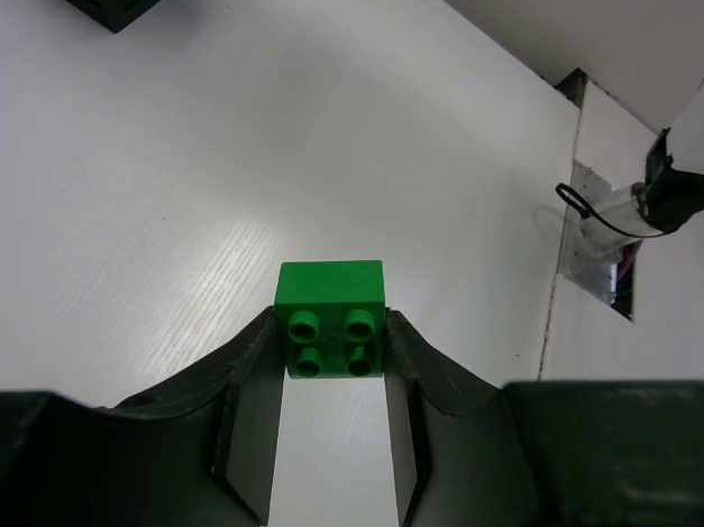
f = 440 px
Of the green brick at pixel 330,289 and the spot at pixel 412,129, the camera is farther from the spot at pixel 412,129.
From where the picture was taken, the spot at pixel 676,314 is about 60.3 centimetres away.
From where the picture was taken, the spot at pixel 485,111 is about 59.0 centimetres away.
The distance of the green brick at pixel 330,289 from the spot at pixel 190,224 is about 27.4 centimetres.
The photo places the spot at pixel 610,158 at a depth of 67.1 centimetres.
